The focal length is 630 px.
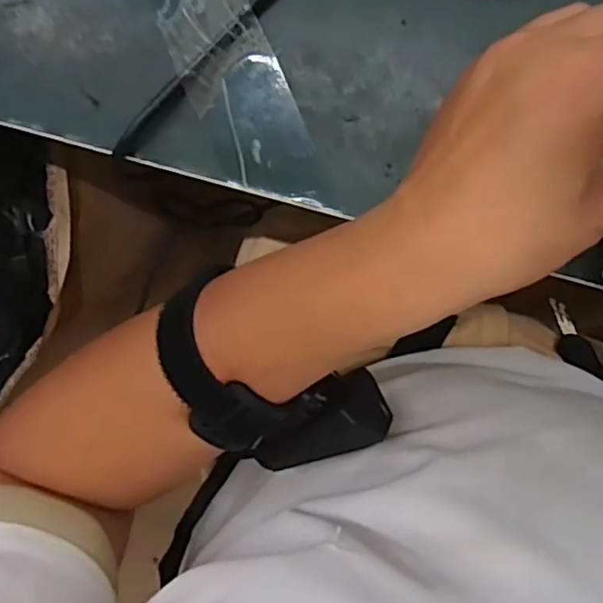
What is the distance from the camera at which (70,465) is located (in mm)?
300

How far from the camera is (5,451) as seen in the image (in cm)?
30.6

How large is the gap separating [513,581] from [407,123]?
19.2 cm

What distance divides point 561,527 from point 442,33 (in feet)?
0.72

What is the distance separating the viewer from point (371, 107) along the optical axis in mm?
277

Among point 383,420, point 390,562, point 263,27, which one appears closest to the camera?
point 390,562

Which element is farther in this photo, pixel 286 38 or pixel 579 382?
pixel 579 382

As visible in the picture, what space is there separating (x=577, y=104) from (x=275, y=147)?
0.461 feet

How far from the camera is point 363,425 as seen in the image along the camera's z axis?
30.5 centimetres

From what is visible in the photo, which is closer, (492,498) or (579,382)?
(492,498)

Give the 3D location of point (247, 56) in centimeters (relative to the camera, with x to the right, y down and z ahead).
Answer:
(-2.4, -11.4, 28.2)

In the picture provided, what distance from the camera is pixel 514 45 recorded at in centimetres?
20.6

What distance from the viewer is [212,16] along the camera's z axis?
0.915 ft

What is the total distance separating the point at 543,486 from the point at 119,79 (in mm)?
273

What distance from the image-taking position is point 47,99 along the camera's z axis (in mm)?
306

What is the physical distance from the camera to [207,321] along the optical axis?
0.26 meters

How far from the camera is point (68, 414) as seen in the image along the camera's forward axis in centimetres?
30.2

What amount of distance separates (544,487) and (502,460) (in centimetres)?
2.4

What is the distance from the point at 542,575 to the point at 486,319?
22.3 centimetres

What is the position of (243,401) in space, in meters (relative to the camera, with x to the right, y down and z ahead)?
(-0.023, 0.040, 0.270)

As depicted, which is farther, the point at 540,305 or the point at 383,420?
the point at 540,305

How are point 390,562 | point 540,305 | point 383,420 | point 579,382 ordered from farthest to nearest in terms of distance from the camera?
point 540,305 → point 579,382 → point 383,420 → point 390,562

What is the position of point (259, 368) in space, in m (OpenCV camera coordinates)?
(-0.016, 0.025, 0.256)
